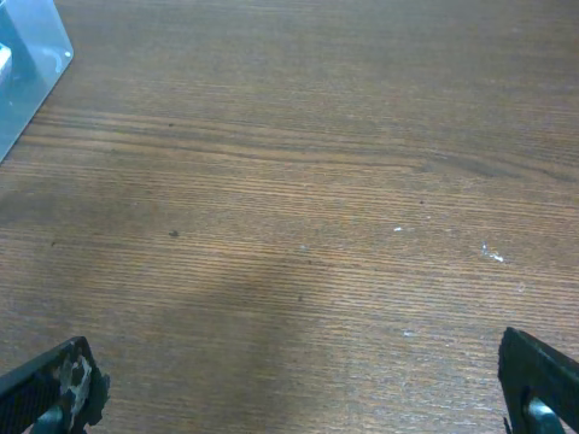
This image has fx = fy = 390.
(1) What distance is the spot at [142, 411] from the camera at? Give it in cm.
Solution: Roughly 17.2 cm.
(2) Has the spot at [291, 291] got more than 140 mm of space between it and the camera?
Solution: yes
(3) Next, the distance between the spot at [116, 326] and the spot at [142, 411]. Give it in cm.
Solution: Roughly 4.3 cm in a straight line.
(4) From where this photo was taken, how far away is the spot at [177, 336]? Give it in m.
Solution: That's 0.190 m.
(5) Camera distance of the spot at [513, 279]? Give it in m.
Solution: Depth: 0.214 m.
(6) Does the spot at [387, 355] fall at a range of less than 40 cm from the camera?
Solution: yes
